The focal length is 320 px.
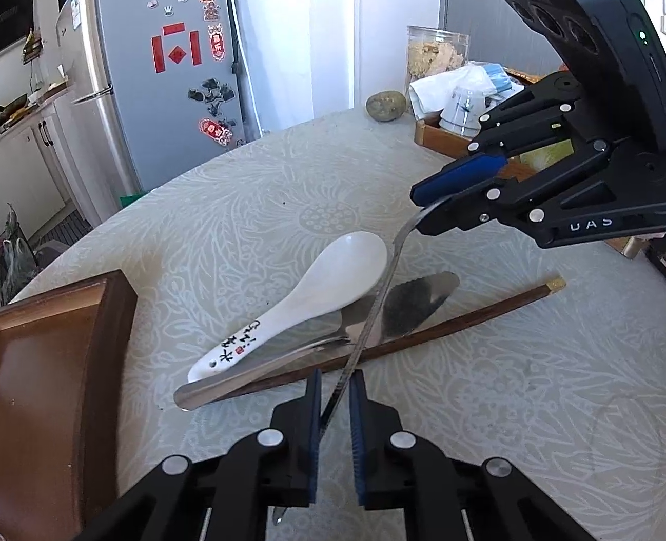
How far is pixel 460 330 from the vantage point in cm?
16.6

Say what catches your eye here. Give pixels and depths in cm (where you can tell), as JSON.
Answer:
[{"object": "white ceramic spoon", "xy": [306, 296], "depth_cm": 17.6}, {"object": "jar", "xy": [436, 60], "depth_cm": 36.7}, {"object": "metal spoon", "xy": [378, 301], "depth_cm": 16.6}, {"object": "flat metal spatula", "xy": [405, 301], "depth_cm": 18.2}, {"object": "brown wooden tray", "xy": [34, 378]}, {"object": "fridge", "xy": [169, 87], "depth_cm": 60.1}]

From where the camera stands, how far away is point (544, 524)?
3.9 cm

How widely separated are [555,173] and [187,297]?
21.6cm

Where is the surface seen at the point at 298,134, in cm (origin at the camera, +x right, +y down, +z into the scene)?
(-4.4, -17.6, 38.0)

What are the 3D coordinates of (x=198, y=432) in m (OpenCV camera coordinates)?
(-0.065, 0.077, 0.127)

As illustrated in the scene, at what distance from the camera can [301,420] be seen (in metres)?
0.085

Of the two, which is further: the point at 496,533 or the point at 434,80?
the point at 434,80

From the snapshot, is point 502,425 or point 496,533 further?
point 502,425

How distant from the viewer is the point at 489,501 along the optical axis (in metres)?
0.050

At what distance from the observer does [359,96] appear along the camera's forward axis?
2.788ft

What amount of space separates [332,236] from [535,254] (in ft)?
0.529

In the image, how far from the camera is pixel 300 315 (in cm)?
16.7

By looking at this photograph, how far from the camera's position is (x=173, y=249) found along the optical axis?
224 millimetres

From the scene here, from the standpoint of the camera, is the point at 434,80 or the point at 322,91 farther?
the point at 322,91

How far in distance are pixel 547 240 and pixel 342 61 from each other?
84.8 cm

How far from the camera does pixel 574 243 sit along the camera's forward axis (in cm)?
10.1

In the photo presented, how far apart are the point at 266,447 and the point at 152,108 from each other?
0.805m
